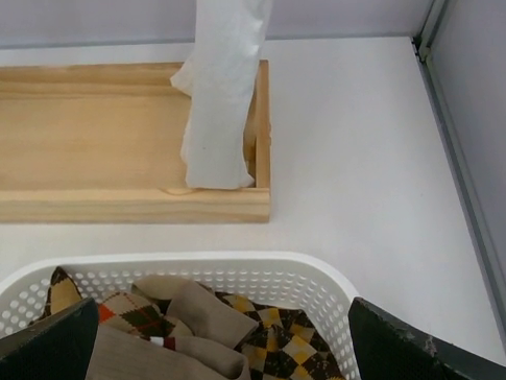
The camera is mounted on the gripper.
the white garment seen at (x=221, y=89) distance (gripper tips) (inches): 8.2
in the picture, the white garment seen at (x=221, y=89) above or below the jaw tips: above
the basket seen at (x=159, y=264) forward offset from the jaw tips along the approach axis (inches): 6.3
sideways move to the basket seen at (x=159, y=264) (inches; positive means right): -2.6
